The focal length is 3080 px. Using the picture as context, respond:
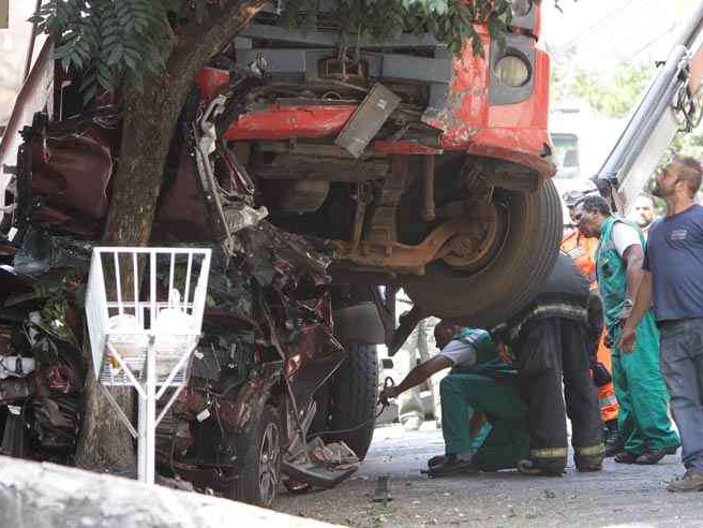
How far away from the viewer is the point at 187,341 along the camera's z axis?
30.8 feet

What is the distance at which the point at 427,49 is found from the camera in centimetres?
1362

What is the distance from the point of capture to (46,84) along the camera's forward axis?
43.9ft

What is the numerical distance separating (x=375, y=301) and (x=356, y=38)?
509 centimetres

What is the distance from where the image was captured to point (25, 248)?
1295 cm

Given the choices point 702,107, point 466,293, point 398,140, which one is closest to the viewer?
point 398,140

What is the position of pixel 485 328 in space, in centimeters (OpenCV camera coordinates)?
(74, 36, 1701)

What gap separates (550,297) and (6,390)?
18.0ft

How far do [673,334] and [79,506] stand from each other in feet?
25.6

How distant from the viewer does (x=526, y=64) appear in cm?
1462

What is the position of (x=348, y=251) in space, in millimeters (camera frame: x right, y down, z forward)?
(-14, -64, 15891)

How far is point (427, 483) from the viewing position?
16107 millimetres

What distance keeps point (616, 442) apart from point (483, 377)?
2.15 metres

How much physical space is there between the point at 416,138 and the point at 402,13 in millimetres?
2104

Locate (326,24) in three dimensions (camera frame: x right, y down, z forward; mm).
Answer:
(-108, -1031, 13251)

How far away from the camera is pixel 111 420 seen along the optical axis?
12.2m

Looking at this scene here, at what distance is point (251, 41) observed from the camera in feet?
42.8

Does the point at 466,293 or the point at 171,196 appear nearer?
the point at 171,196

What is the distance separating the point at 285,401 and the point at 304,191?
110 centimetres

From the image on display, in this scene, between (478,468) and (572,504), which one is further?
(478,468)

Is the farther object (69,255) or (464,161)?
(464,161)

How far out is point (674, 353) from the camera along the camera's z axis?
1479cm

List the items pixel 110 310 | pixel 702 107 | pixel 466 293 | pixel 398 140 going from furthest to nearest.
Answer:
1. pixel 702 107
2. pixel 466 293
3. pixel 398 140
4. pixel 110 310
